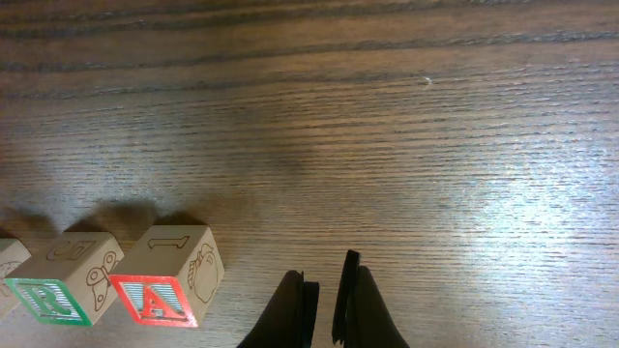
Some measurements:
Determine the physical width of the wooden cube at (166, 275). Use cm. 4.6 centimetres
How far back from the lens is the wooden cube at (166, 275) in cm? 11.6 centimetres
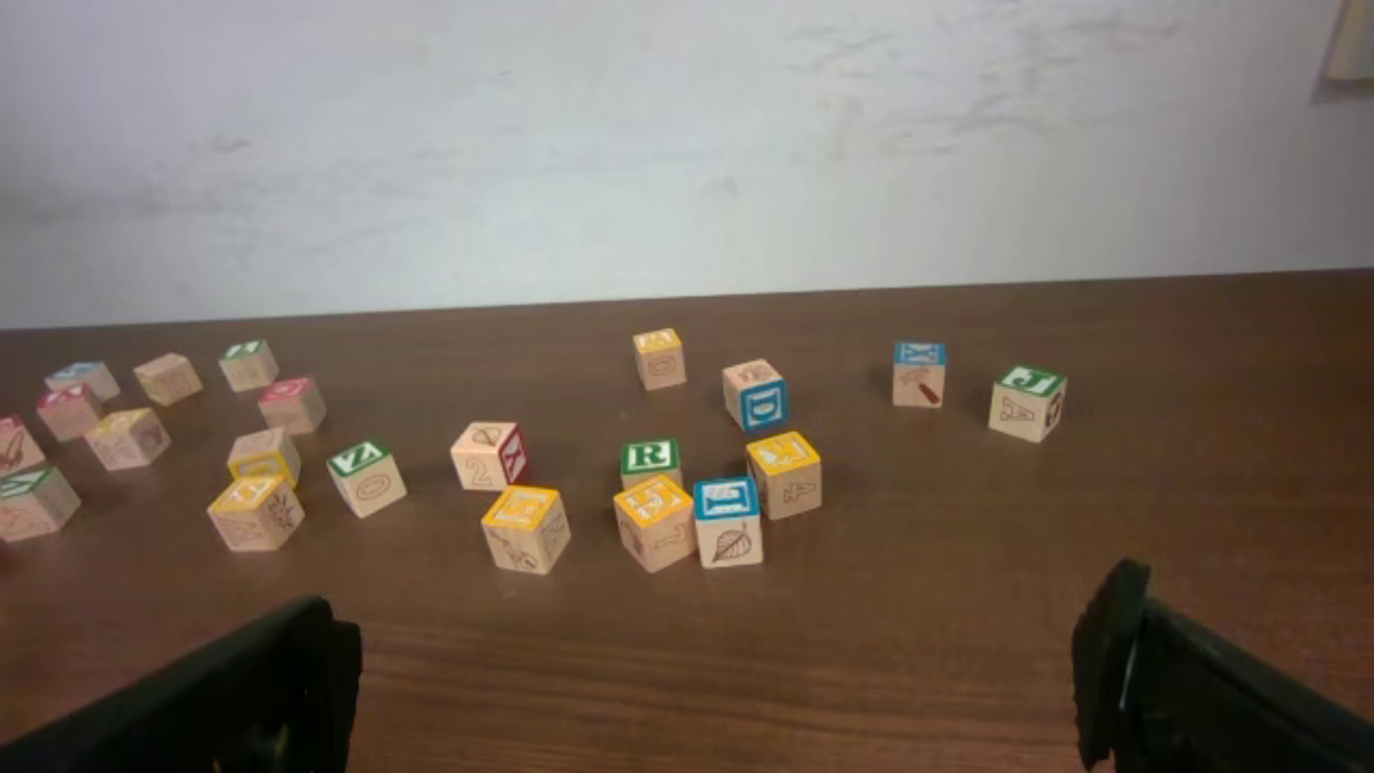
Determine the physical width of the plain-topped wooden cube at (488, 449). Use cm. 4.3 centimetres
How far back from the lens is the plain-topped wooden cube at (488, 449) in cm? 40.1 centimetres
